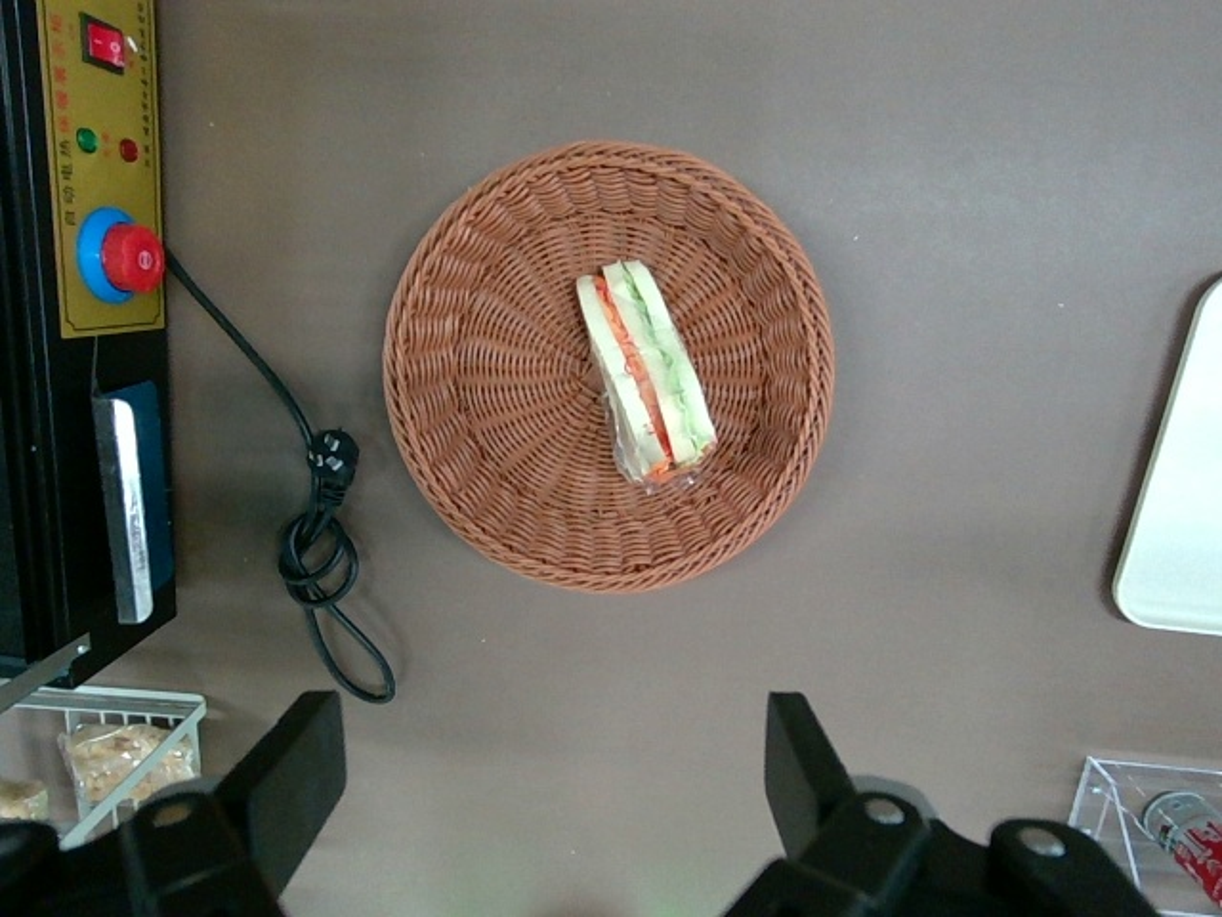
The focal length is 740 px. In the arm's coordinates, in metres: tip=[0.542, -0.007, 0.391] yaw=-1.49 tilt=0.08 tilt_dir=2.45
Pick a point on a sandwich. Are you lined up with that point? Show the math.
Sandwich: pixel (655, 396)
Where the gripper would land: (621, 443)
Offset right in the picture ≈ 0.022 m
Offset up in the picture ≈ 0.032 m
Picture right, in the arm's axes = (cos(yaw), sin(yaw)) = (cos(-1.49), sin(-1.49)) = (0.081, -0.997)
Picture up, in the arm's axes = (-sin(yaw), cos(yaw)) = (0.997, 0.081)
Move = offset right * picture right + offset up * picture up = 0.022 * (0.081, -0.997) + 0.032 * (0.997, 0.081) = (0.034, -0.019) m
New position = tip + move = (0.542, -0.007) + (0.034, -0.019) = (0.576, -0.026) m
Distance to move = sqrt(0.034^2 + (-0.019)^2) = 0.039 m
Lined up (within 0.02 m)? 0.039 >= 0.02, so no
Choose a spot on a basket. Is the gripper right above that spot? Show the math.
Basket: pixel (493, 390)
Where the gripper would land: (621, 443)
Offset right in the picture ≈ -0.093 m
Offset up in the picture ≈ 0.026 m
Picture right, in the arm's axes = (cos(yaw), sin(yaw)) = (cos(-1.49), sin(-1.49)) = (0.081, -0.997)
Picture up, in the arm's axes = (-sin(yaw), cos(yaw)) = (0.997, 0.081)
Move = offset right * picture right + offset up * picture up = -0.093 * (0.081, -0.997) + 0.026 * (0.997, 0.081) = (0.018, 0.095) m
New position = tip + move = (0.542, -0.007) + (0.018, 0.095) = (0.560, 0.088) m
Distance to move = sqrt(0.018^2 + 0.095^2) = 0.097 m
Lined up (within 0.02 m)? 0.097 >= 0.02, so no
